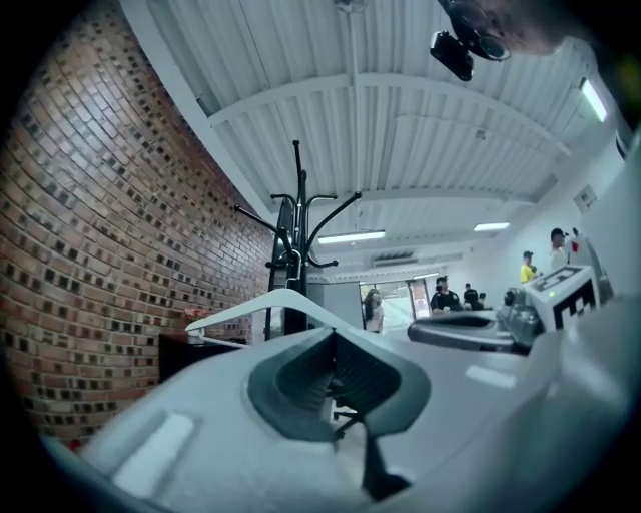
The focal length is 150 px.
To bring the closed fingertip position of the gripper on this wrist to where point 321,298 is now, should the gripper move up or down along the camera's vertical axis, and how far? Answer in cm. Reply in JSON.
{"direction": "down", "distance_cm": 40.0}

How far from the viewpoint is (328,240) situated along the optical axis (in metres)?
2.393

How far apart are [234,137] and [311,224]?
5.933ft

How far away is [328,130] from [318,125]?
103 mm

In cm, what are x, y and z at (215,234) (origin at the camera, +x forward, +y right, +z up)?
(108.1, -92.3, 16.2)

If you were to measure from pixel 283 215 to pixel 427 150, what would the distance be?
186.1cm

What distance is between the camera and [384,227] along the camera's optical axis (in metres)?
2.827

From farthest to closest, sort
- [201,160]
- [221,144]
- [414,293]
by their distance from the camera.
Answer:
1. [414,293]
2. [221,144]
3. [201,160]

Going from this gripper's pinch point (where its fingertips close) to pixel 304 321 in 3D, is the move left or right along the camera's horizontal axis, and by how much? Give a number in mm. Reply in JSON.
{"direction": "left", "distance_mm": 61}

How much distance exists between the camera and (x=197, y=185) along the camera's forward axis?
87.1cm

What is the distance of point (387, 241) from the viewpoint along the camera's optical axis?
10.698 ft

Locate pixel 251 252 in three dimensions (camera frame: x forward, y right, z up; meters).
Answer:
(1.598, -0.850, 0.017)

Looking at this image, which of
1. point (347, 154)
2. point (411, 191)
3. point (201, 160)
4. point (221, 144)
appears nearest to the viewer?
point (201, 160)

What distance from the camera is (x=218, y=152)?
104.2 cm

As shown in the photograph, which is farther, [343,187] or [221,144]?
[343,187]

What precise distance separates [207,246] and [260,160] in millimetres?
1141

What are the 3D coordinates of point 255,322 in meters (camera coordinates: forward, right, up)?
(1.282, -0.675, -0.643)

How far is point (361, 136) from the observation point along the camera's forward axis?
1289 millimetres

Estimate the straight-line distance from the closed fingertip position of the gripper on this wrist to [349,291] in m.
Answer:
1.919

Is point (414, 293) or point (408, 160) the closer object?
point (408, 160)

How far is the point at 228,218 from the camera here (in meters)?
1.239

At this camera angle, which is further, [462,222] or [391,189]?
[462,222]

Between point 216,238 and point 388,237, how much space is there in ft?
10.198

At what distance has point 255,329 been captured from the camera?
126.7 cm

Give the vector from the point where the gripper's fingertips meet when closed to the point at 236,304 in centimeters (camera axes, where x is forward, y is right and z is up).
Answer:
(115.4, -86.1, -41.7)

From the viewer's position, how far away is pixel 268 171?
1.640m

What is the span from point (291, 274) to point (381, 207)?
230.5 centimetres
